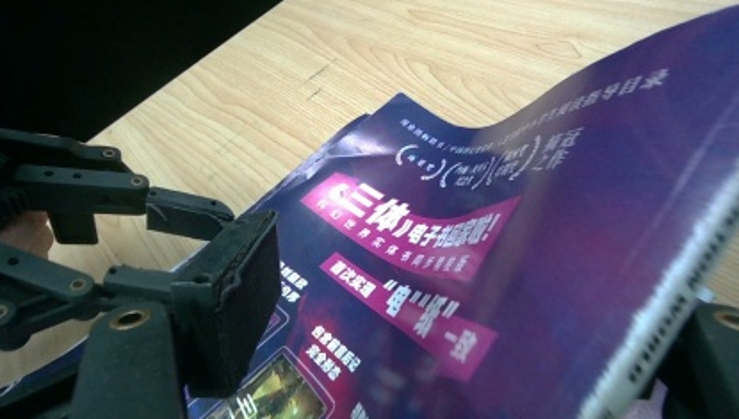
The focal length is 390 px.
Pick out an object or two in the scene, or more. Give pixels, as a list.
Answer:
- cover [529,227]

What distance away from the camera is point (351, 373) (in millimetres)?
145

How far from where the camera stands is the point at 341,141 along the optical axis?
22.0cm

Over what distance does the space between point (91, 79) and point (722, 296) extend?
1349mm

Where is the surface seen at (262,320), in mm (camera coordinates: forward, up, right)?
(88, -25, -24)

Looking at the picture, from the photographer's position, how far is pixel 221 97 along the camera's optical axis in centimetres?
34.0

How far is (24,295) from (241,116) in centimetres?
20.7

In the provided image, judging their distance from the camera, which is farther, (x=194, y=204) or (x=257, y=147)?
(x=257, y=147)

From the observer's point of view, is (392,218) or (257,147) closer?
(392,218)

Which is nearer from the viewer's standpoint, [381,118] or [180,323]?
[180,323]

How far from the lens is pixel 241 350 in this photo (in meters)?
0.077

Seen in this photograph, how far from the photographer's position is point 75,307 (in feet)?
0.453

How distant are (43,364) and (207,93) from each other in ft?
0.780

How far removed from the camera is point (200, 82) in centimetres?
36.6

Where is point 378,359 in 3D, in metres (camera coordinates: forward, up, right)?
(0.144, -0.056, 0.003)

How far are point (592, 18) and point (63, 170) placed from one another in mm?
325

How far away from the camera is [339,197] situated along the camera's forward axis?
0.197 meters

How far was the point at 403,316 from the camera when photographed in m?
0.148
